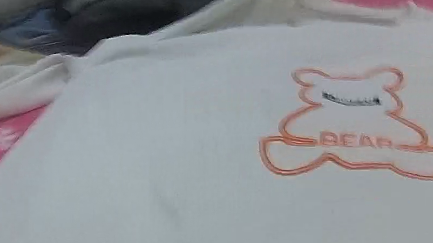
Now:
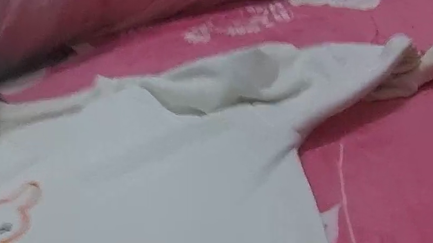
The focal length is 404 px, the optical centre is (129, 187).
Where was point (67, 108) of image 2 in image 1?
[378, 18]
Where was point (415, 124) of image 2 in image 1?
out of view
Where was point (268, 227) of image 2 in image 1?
out of view
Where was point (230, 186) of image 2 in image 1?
out of view
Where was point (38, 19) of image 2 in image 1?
out of view
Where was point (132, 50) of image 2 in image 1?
out of view
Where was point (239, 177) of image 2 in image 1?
out of view
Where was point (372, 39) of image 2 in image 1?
out of view
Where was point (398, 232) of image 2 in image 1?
out of view
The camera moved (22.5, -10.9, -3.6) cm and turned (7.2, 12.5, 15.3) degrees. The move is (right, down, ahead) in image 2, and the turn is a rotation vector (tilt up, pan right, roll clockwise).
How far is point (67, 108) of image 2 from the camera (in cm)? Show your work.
In image 1: (378, 18)
Lens distortion: too large to triangulate
Depth by eye ≈ 49.1 cm
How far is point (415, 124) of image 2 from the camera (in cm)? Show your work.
In image 1: out of view, so can't triangulate
Depth by eye ≈ 28.3 cm
